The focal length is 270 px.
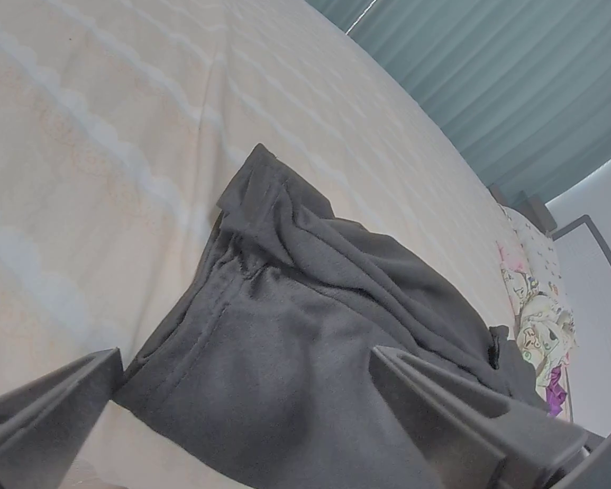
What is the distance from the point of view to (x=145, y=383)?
87 millimetres

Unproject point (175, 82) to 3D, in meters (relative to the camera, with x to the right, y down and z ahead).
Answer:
(-0.098, -0.128, 0.179)

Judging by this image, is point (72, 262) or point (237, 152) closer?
point (72, 262)

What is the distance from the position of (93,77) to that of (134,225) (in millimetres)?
117

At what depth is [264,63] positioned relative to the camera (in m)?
0.297

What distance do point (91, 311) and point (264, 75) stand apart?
298 millimetres

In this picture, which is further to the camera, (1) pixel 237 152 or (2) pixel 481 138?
(2) pixel 481 138

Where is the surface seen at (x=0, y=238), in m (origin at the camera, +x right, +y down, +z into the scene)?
(-0.122, 0.001, 0.069)

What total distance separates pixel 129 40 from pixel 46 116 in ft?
0.412

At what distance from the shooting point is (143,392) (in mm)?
85

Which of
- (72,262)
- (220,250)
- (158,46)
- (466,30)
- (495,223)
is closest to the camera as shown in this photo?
(72,262)

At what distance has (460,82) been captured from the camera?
1353 mm

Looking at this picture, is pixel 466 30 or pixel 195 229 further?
pixel 466 30

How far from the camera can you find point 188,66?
19.8cm

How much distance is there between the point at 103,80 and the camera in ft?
0.432

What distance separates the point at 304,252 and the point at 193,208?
0.220 feet

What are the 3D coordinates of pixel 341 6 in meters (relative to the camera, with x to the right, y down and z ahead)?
(0.264, -1.274, 1.201)

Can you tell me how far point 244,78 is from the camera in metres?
0.249

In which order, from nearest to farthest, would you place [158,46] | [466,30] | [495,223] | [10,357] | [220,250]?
[10,357]
[220,250]
[158,46]
[495,223]
[466,30]

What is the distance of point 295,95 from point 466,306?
1.079ft

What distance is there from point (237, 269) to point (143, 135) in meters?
0.101

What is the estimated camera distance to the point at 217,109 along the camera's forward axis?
0.190 metres

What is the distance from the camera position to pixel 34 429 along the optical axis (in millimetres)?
35
